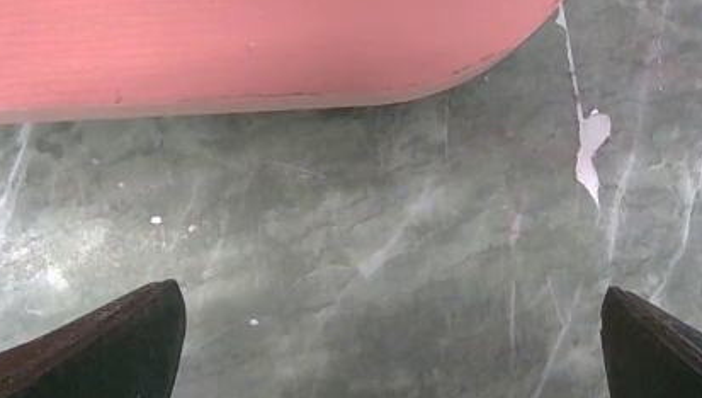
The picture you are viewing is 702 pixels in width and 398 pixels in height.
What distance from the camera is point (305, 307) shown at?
241 mm

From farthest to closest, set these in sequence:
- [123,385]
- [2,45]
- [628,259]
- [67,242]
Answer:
1. [628,259]
2. [67,242]
3. [2,45]
4. [123,385]

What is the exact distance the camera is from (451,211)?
250 mm

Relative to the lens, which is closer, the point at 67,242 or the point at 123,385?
the point at 123,385

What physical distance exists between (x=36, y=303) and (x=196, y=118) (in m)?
0.075

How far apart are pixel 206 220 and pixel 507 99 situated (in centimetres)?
11.1

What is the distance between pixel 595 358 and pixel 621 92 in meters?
0.097

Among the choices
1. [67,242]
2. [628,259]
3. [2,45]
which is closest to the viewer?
[2,45]

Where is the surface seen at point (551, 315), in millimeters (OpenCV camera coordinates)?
(70, 41, 250)

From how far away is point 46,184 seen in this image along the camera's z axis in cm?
23.6

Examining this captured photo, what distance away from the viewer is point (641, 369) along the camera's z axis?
0.118 m

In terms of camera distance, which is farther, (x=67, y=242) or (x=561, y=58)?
(x=561, y=58)

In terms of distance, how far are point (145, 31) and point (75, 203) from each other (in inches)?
2.35

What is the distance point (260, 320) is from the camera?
0.239 m

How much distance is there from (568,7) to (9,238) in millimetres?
204

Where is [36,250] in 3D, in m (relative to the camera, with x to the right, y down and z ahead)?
(-0.096, 0.016, 0.233)

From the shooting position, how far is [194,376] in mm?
234

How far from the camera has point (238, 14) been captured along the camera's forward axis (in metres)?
0.220

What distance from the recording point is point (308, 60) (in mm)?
221

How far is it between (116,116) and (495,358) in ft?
0.469

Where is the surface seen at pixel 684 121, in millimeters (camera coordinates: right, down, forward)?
(125, -29, 265)

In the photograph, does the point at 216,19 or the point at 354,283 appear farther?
the point at 354,283

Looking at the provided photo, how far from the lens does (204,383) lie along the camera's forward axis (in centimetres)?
23.4
